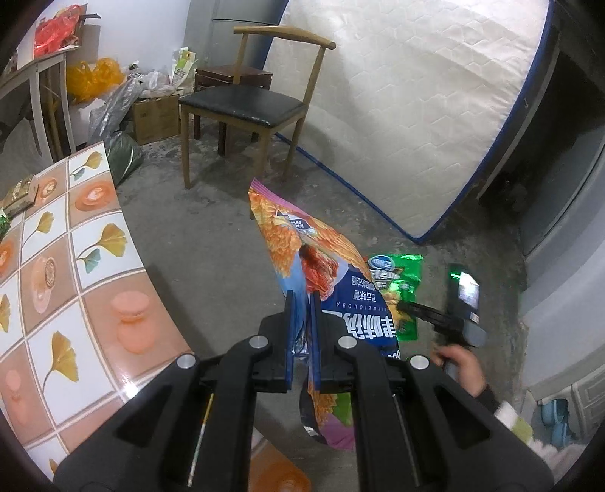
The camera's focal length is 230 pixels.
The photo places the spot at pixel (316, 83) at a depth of 106.6 centimetres.
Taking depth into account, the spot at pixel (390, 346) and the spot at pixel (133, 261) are 24.4 centimetres apart.
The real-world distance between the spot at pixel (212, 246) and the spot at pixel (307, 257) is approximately 71.4 centimetres.
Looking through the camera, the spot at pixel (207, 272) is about 70.9 centimetres away.
